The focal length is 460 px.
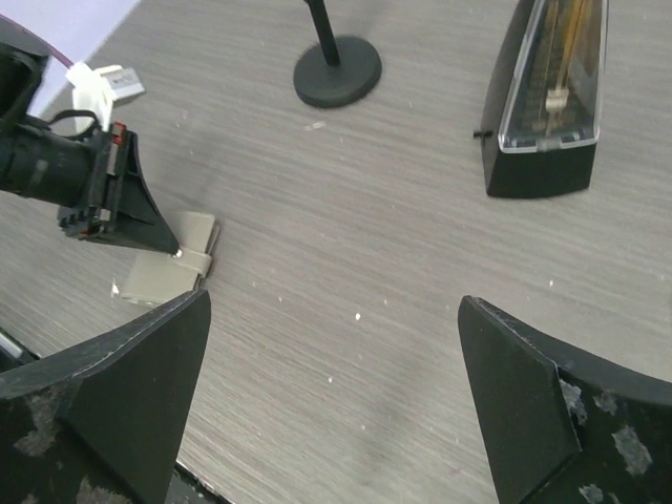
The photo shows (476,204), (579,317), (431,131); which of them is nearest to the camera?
(579,317)

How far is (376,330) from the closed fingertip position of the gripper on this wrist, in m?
0.27

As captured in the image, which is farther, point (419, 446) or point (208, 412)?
point (208, 412)

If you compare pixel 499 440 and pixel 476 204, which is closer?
pixel 499 440

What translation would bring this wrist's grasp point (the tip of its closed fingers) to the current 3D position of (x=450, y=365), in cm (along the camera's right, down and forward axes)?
(10.0, 7.9, 23.4)

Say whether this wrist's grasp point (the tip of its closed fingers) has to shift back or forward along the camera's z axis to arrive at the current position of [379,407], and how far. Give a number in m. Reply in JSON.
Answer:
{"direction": "forward", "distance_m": 0.234}

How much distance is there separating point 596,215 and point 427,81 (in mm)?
239

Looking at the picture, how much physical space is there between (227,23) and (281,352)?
49.5cm

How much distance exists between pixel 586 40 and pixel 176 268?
406 mm

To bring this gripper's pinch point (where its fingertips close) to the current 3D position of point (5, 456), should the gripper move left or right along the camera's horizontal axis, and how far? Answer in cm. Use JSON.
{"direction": "left", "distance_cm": 4.2}

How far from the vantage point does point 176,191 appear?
1.770 feet

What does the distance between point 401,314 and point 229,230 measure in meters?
0.21

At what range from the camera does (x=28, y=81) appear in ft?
1.05

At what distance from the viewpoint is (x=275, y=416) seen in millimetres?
401

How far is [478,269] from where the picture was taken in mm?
414

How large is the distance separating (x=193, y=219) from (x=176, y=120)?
18.1 cm

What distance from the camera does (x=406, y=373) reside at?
1.278ft

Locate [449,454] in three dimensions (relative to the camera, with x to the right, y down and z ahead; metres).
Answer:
(0.090, 0.160, 0.356)

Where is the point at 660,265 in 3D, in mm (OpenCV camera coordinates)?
(275, 11, 379)

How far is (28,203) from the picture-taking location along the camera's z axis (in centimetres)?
59.1

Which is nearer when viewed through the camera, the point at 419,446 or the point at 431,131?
the point at 419,446

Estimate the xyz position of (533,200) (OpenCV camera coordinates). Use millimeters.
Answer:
(189, -49, 430)

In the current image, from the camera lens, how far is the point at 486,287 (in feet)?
1.33

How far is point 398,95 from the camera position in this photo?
52.4 cm

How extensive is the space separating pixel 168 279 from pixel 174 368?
14.66 inches

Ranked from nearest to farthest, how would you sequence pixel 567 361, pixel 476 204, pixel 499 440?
pixel 567 361, pixel 499 440, pixel 476 204

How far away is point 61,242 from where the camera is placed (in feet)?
1.80
